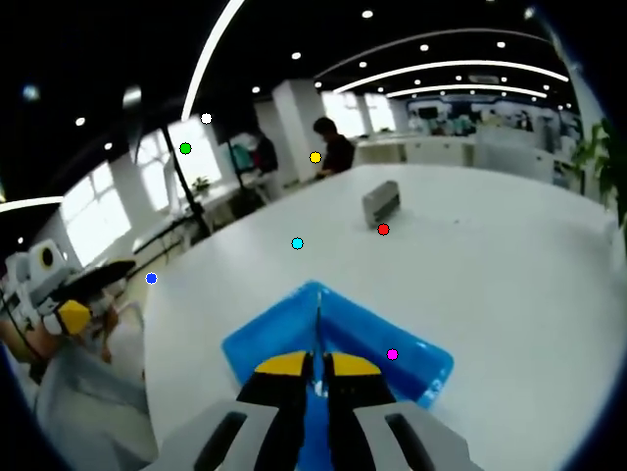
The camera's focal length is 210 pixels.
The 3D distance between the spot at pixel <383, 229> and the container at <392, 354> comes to twenty-eight centimetres.
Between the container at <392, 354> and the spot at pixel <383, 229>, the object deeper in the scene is the spot at pixel <383, 229>.
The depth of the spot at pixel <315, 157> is three hundred fifty-nine centimetres.
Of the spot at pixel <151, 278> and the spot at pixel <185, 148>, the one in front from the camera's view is the spot at pixel <151, 278>.
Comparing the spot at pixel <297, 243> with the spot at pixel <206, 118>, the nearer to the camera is the spot at pixel <297, 243>.
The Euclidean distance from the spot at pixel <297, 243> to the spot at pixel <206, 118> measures four hundred thirty centimetres.
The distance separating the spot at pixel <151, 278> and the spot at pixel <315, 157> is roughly three hundred sixty-one centimetres.
